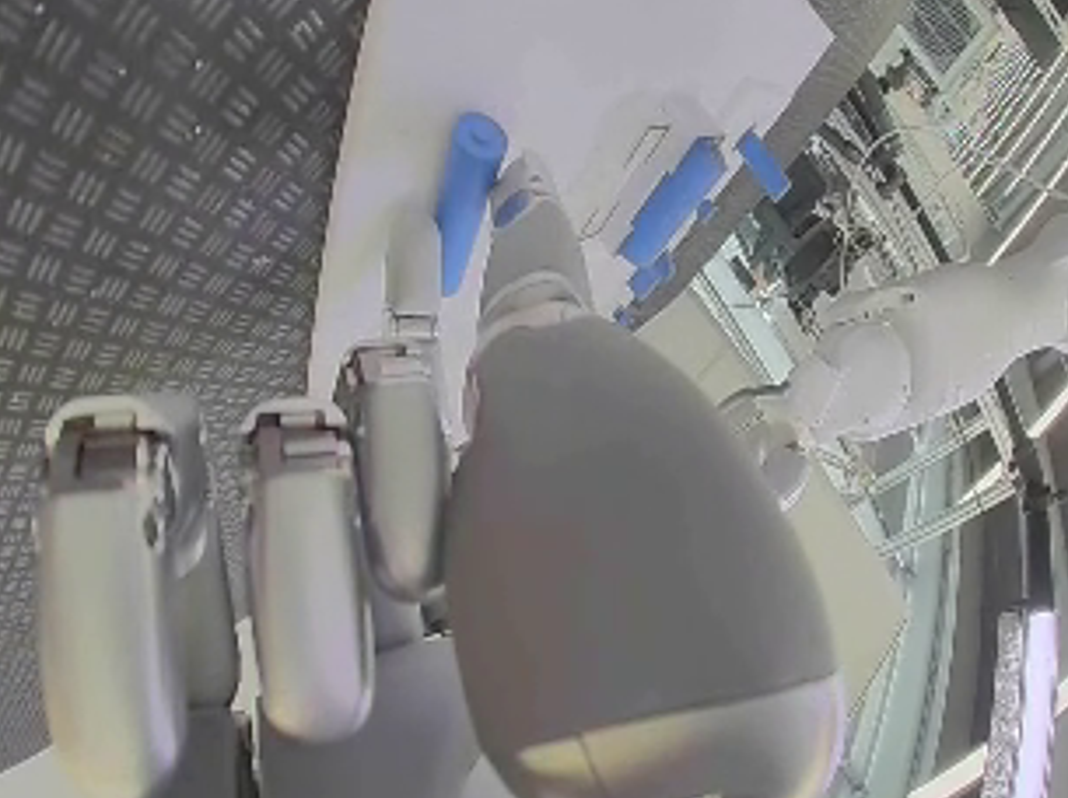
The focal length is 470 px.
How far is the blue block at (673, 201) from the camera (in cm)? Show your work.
Physical span ≈ 6.2 cm
Endpoints: (630, 256), (717, 147)
Apparent span = sqrt((717 - 630)^2 + (256 - 147)^2) = 139 px
Depth = focal length * physical span / apparent span = 470 * 6.2 / 139 = 21.0 cm
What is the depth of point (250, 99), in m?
0.08
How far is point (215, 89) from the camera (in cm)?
7.4
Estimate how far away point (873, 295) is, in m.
0.36
